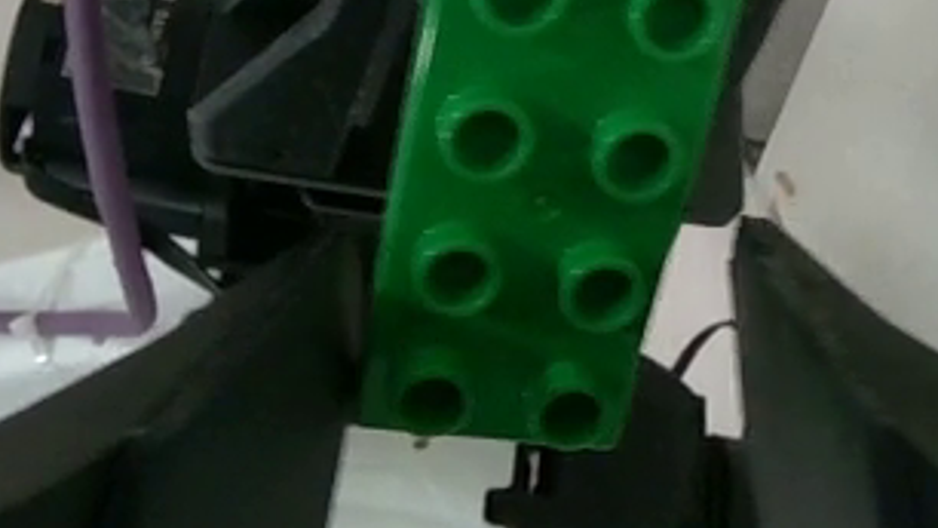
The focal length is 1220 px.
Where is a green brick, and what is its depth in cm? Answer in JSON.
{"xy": [577, 26], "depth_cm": 12.4}
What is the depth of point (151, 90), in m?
0.264
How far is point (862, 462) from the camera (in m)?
0.077
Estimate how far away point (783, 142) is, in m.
0.679
